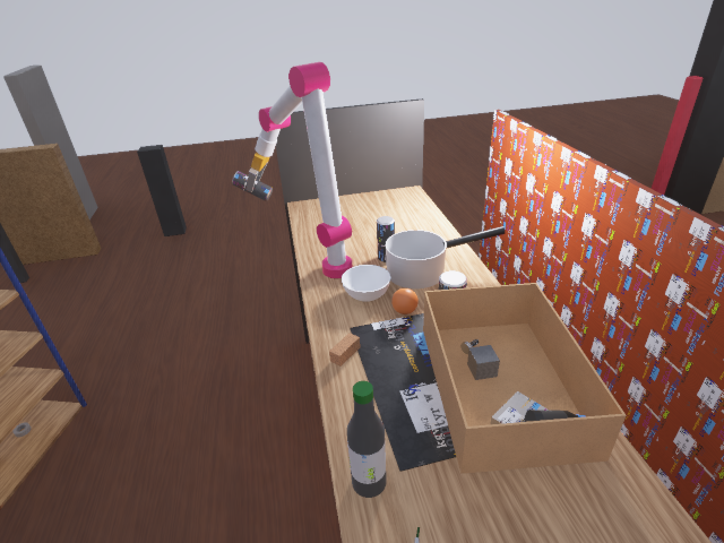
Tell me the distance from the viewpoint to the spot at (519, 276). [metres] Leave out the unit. 1.79
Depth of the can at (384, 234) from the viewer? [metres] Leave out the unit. 1.34
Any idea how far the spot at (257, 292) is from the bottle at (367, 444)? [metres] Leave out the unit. 1.98
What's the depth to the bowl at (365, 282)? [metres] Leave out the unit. 1.29
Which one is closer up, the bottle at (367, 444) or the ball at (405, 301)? bottle
